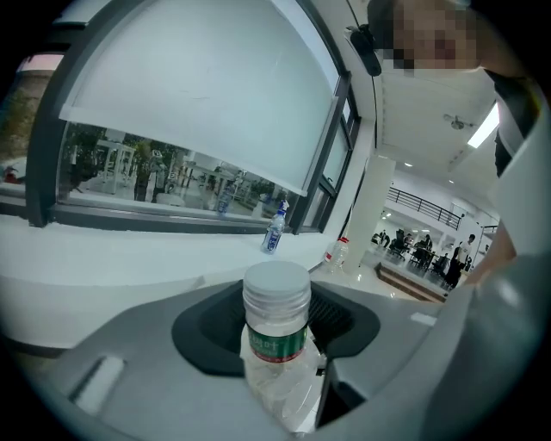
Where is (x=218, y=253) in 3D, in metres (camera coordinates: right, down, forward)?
(-0.231, 0.149, 0.504)

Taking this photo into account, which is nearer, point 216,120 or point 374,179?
point 216,120

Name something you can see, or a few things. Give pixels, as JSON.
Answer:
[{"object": "bottle", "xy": [275, 345]}]

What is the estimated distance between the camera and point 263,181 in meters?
0.970

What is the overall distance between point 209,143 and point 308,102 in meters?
0.925

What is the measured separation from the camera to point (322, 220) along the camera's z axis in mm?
2012

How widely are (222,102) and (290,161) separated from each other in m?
0.650

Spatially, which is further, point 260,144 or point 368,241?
point 368,241

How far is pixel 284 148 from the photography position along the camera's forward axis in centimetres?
89.1

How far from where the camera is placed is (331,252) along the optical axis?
1525 millimetres

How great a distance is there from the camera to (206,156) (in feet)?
1.948

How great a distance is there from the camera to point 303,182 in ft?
4.077

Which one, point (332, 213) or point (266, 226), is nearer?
point (266, 226)

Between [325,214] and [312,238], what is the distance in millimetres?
723

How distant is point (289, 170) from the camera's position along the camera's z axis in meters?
1.024

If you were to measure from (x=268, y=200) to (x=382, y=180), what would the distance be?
5.706 ft

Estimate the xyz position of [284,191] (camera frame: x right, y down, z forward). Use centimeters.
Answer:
(9.8, -24.5, 119.0)

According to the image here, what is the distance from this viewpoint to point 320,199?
1.836 m
